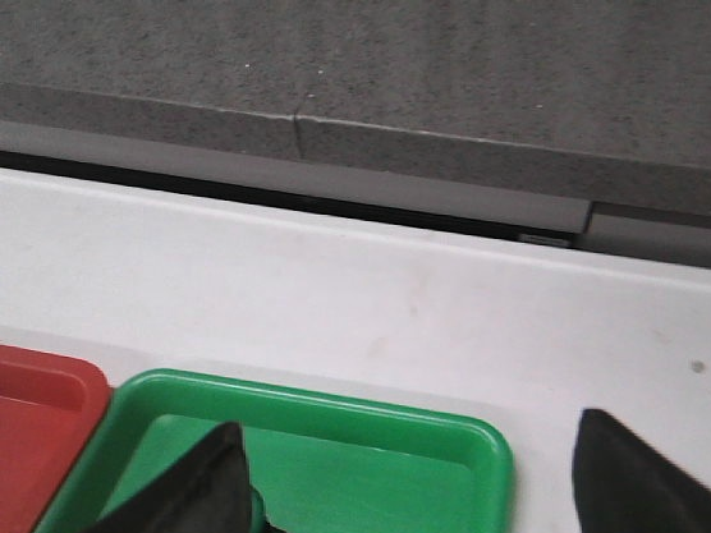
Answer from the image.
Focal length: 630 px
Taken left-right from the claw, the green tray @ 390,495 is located 1.3 cm to the left.
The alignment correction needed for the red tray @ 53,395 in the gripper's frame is 23.4 cm to the left and 13.7 cm down.
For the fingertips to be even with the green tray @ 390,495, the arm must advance 21.1 cm.
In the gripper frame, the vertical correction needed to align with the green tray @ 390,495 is 17.4 cm down.
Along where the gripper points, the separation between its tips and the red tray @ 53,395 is 26.4 cm.
